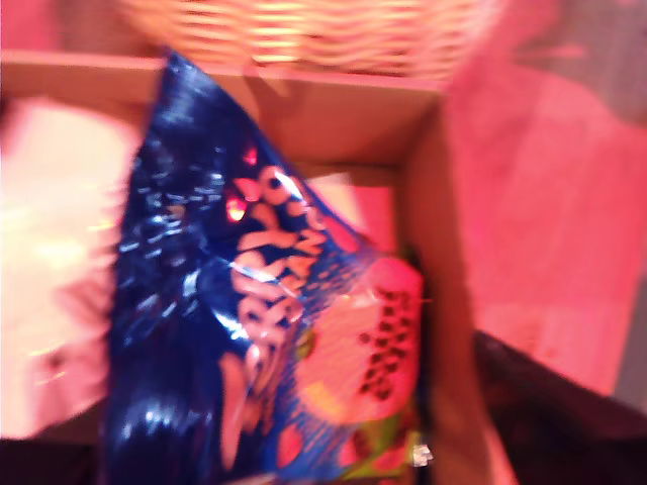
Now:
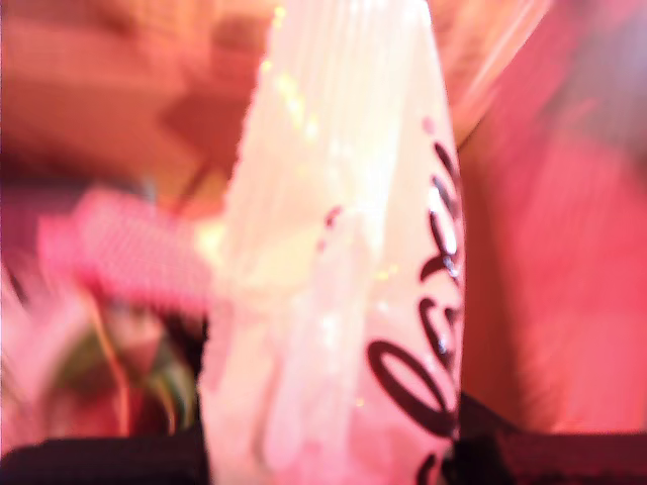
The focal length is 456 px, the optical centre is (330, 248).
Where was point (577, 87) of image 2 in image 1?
[558, 71]
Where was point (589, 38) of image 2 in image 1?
[572, 26]
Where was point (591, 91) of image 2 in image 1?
[572, 74]
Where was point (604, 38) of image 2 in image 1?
[587, 25]
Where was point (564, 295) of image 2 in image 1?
[537, 253]
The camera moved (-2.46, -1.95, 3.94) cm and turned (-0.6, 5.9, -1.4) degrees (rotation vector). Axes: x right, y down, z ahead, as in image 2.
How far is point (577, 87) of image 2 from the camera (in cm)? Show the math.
Same point in image 1: (558, 71)
Lens distortion: small
With the camera's turn undone = (558, 71) rotated by (0.6, -5.9, 1.4) degrees = (507, 78)
Shift in x = 507 - 577 = -70 px
Pixels from centre = 507 - 330 = 177 px
Depth = (focal length * move right - pixels from centre * move ahead) / shift = (456 * (-2.46) - 177 * 3.94) / (-70) = (-1121.76 - 697.38) / (-70) = -1819.14 / (-70) = 26.0 cm
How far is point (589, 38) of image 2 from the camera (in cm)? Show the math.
Same point in image 1: (572, 26)
Lens distortion: small
With the camera's turn undone = (572, 26) rotated by (0.6, -5.9, 1.4) degrees = (521, 36)
Shift in x = 521 - 589 = -68 px
Pixels from centre = 521 - 330 = 191 px
Depth = (focal length * move right - pixels from centre * move ahead) / shift = (456 * (-2.46) - 191 * 3.94) / (-68) = (-1121.76 - 752.54) / (-68) = -1874.3 / (-68) = 27.6 cm
